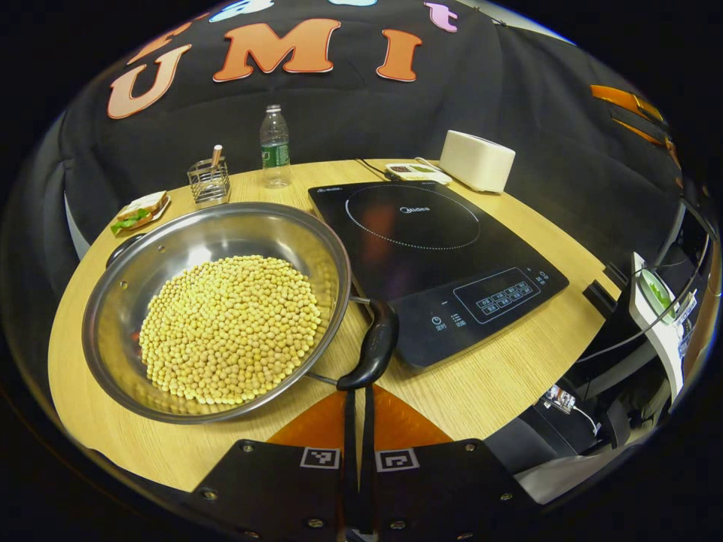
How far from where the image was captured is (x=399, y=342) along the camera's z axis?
0.581 ft

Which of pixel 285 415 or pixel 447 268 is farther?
pixel 447 268

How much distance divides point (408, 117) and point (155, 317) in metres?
0.931

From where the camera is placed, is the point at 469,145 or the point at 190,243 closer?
the point at 190,243

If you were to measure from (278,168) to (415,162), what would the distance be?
1.509ft

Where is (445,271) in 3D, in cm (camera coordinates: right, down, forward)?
(8.8, 0.0, 24.2)

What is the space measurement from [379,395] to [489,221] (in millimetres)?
337

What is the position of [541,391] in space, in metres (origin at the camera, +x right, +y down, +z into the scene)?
(0.198, 0.148, 0.176)

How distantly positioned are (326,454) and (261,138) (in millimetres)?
578

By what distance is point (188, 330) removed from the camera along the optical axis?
0.196 meters

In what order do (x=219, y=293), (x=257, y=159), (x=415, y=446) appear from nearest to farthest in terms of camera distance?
(x=415, y=446), (x=219, y=293), (x=257, y=159)

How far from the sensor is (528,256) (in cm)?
27.6

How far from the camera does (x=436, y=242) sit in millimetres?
279

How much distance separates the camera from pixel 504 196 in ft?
1.857

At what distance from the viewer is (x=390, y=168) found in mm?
576

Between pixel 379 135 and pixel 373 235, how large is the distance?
2.154 ft

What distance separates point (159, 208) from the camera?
1.246 ft

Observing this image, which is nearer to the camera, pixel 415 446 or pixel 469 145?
pixel 415 446

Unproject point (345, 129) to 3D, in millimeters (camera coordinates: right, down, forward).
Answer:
(-52, -529, 668)

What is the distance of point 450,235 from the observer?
292 millimetres

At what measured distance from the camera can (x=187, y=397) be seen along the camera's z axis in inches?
5.52

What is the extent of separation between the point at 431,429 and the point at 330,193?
14.42 inches

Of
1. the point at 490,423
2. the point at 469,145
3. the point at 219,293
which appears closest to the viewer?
the point at 490,423
